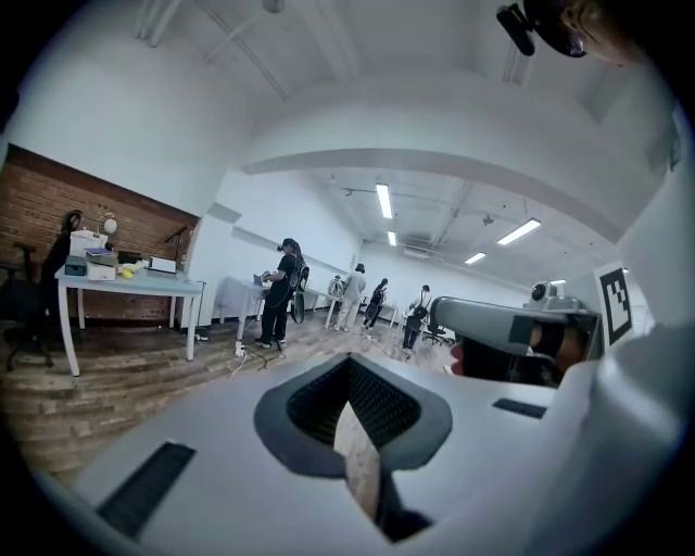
Am I right that the spot at (489,249) is closer to the camera than the spot at (434,274), or not? Yes or no? -> Yes
What depth would a depth sensor at the camera report for the spot at (269,326)? [m] Round it. -> 2.0
Between the spot at (446,344) and the spot at (489,249), how far is it? [m] Round it. -> 3.3
In this picture, how far from the camera is the spot at (292,224)? [m] Round it. -> 2.9
Okay, how far behind the spot at (389,152) does the spot at (446,344) sit? [m] Round it. -> 3.7
Estimate the distance that separates the spot at (269,326) and the spot at (418,251). [m] Round it. -> 5.0
depth from camera for the spot at (418,251)
[m] Round it. -> 5.2
